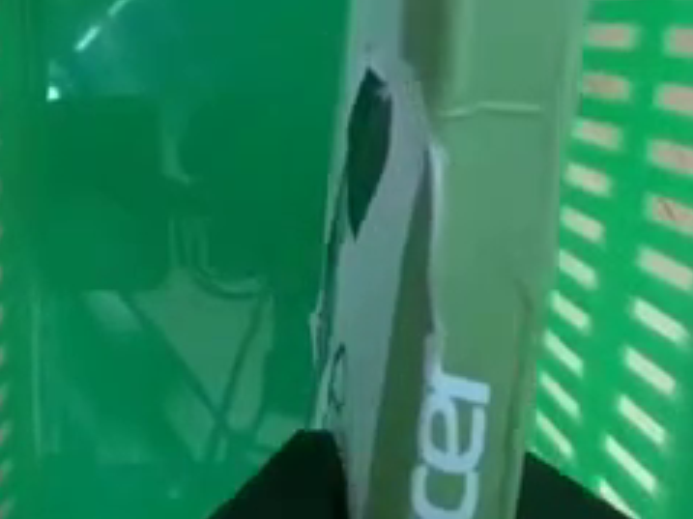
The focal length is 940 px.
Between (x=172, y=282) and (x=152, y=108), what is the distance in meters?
0.029

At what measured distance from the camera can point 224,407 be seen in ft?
0.545

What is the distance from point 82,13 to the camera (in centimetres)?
14.9

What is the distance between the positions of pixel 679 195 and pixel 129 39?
0.086 metres

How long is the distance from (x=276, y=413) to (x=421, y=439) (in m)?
0.103

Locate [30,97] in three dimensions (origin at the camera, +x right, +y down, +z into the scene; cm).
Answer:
(-5.1, -2.6, 15.2)

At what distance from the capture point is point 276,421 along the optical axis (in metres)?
0.167

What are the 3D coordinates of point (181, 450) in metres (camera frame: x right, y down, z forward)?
(-0.030, 0.035, 0.168)

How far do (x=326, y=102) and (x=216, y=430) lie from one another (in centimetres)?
6.1

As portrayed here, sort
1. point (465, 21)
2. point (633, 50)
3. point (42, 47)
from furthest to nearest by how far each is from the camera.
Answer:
point (42, 47), point (633, 50), point (465, 21)

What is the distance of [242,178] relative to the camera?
15.6 centimetres

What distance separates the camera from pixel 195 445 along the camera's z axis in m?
0.168

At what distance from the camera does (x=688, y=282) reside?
0.117 m

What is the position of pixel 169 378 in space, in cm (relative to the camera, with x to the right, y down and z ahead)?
(-3.1, 2.1, 16.4)

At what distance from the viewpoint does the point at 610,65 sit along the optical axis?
0.135 meters

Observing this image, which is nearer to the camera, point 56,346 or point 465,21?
point 465,21

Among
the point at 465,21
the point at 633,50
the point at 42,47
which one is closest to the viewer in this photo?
the point at 465,21

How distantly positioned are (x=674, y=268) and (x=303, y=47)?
6.7 centimetres

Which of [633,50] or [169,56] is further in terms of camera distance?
[169,56]

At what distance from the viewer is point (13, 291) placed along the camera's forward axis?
15.5cm

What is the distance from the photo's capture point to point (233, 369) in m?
0.164
